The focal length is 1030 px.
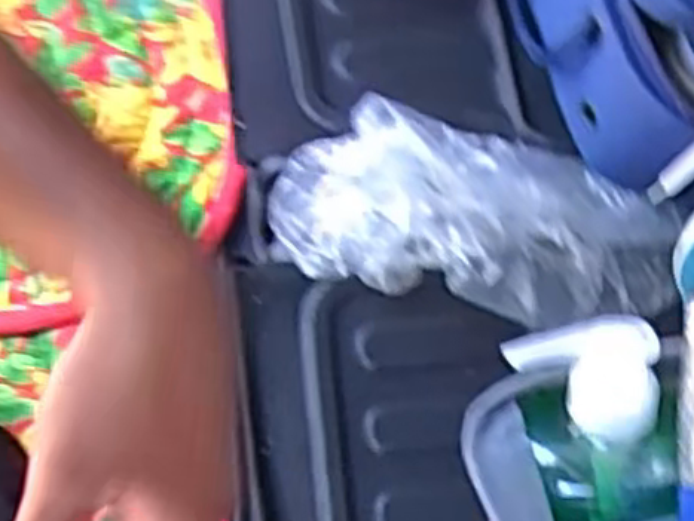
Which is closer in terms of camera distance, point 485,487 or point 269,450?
point 485,487

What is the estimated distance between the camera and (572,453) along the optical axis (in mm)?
435

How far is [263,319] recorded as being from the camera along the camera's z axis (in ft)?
2.056

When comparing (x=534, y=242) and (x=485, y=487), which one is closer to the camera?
(x=485, y=487)

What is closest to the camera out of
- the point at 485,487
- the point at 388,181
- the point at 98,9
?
the point at 485,487

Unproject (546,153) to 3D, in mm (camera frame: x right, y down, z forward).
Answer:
(125, -67, 643)

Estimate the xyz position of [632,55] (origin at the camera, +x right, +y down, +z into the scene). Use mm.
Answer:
(156, -112, 564)

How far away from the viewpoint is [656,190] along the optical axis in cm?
62.7

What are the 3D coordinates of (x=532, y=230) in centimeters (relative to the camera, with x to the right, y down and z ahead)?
(10.9, -1.7, 60.3)

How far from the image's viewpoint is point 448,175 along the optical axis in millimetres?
602

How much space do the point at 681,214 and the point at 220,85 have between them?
38.8 cm

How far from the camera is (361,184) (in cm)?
59.9

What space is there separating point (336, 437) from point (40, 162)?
0.273 meters

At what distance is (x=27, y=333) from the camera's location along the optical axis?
789 mm

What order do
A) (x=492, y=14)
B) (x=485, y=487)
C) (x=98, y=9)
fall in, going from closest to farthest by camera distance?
(x=485, y=487) < (x=492, y=14) < (x=98, y=9)

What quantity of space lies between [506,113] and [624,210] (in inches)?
3.76

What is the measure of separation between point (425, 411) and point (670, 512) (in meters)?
0.190

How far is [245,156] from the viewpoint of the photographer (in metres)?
0.672

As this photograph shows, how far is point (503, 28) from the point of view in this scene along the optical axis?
663mm

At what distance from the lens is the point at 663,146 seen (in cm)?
58.5

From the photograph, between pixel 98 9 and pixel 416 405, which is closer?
pixel 416 405

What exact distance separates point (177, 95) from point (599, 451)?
525mm
